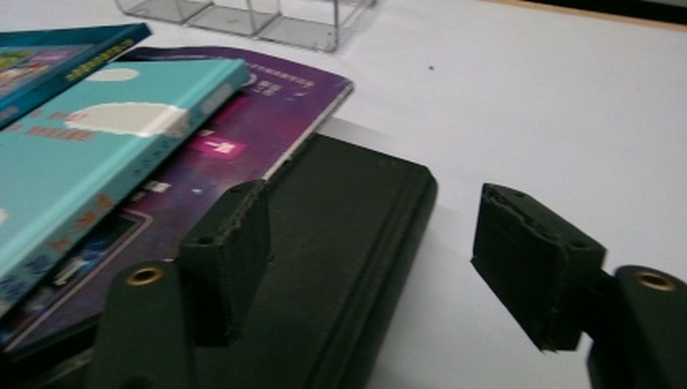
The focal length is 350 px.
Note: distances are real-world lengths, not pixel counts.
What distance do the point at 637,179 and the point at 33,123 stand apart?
1.063ft

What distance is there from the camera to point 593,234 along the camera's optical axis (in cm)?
17.9

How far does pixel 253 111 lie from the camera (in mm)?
174

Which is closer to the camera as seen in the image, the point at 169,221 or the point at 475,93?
the point at 169,221

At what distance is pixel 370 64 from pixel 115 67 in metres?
0.179

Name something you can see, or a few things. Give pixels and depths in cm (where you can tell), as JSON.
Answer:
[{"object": "purple book", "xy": [243, 122], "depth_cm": 16.8}, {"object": "black book", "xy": [349, 243], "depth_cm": 13.3}, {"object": "clear plastic organizer", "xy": [243, 17]}, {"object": "light blue book", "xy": [89, 153], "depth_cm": 13.7}]

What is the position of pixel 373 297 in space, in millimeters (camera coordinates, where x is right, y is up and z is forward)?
(10, -35, 120)

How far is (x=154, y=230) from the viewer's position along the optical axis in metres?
0.128

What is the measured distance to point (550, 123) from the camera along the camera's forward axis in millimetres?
237

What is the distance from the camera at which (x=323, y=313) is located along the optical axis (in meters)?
0.116

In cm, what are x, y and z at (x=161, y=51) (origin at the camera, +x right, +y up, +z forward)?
(-12.3, 9.7, 23.7)

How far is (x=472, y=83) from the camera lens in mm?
269

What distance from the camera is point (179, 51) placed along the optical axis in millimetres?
230

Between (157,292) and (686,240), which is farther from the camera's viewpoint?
(686,240)

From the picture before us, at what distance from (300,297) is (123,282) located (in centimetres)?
6.5

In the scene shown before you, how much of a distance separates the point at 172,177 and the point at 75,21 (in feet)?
1.057

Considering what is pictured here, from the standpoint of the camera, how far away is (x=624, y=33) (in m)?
0.320

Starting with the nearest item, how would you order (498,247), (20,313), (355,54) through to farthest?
1. (498,247)
2. (20,313)
3. (355,54)
